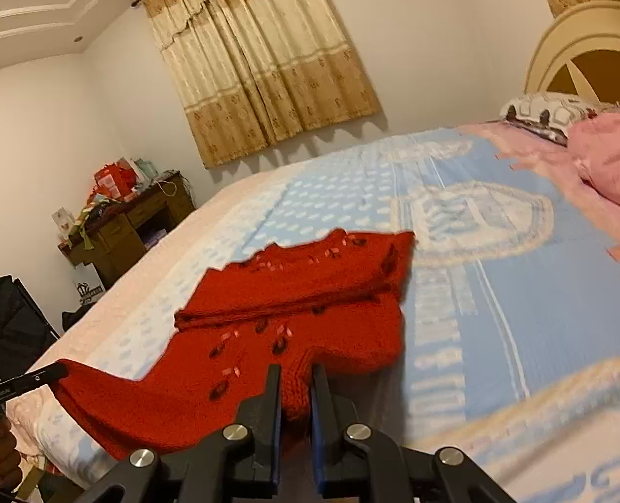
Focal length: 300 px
closer: the spot at (74,85) or the spot at (359,467) ... spot at (359,467)
the spot at (72,304) distance from viewpoint (feet) ... 6.0
estimated depth of the spot at (43,350) (feet) ... 4.3
distance camera to the spot at (137,80) (feet) ... 7.4
further back: the spot at (385,476) or the spot at (210,169) ... spot at (210,169)
the spot at (210,169) distance from the spot at (72,304) (feet) ... 5.5
